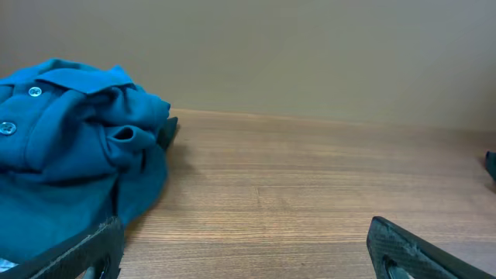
> How far should you strafe to line up with the fabric at (83,170)?
Taken left-right from the claw, the fabric at (83,170) is located 16.5cm to the left.
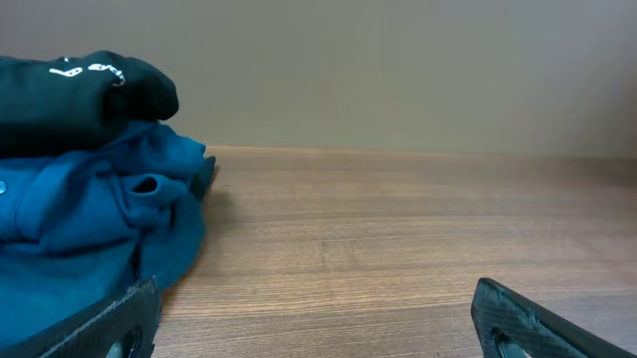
> How far should you strafe to line up with the fabric at (72,98)?
Taken left-right from the claw, the fabric at (72,98) is located 18.3cm to the left.
